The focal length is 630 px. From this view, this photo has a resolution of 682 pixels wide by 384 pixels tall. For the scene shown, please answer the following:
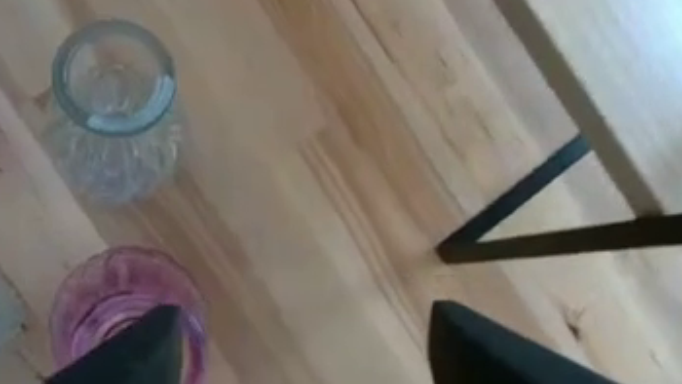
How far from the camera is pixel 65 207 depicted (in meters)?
0.281

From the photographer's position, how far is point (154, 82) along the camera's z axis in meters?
0.198

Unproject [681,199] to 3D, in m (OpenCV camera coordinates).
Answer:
(0.102, 0.003, 0.209)

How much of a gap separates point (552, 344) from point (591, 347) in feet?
0.080

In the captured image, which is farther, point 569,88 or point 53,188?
point 53,188

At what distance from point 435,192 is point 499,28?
4.03 inches

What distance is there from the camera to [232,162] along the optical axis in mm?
311

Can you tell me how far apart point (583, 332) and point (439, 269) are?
0.300ft

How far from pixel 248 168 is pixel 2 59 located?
0.420 feet

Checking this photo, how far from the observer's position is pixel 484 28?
370mm

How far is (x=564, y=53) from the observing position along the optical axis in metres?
0.202

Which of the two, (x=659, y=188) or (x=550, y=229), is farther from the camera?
(x=550, y=229)

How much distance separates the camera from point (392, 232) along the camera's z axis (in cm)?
33.5

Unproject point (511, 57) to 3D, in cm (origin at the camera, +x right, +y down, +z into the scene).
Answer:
(9.3, -7.4, 37.3)

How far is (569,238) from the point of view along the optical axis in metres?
0.246

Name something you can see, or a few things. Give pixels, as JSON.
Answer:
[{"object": "tall pink vase", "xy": [123, 303]}, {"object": "clear vase", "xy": [115, 106]}]

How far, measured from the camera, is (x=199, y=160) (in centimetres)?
30.6

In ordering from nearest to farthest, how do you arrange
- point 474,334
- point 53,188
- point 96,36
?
point 474,334, point 96,36, point 53,188
